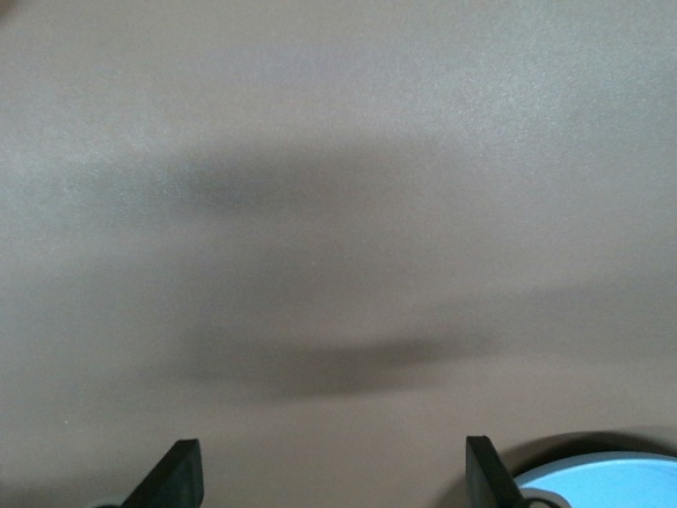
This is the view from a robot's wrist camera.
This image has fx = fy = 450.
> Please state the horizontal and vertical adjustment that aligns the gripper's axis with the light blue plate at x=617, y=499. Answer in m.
0.149 right, 0.068 down
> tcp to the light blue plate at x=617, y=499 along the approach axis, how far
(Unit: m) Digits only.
0.069
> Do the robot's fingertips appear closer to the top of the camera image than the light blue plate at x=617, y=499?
yes
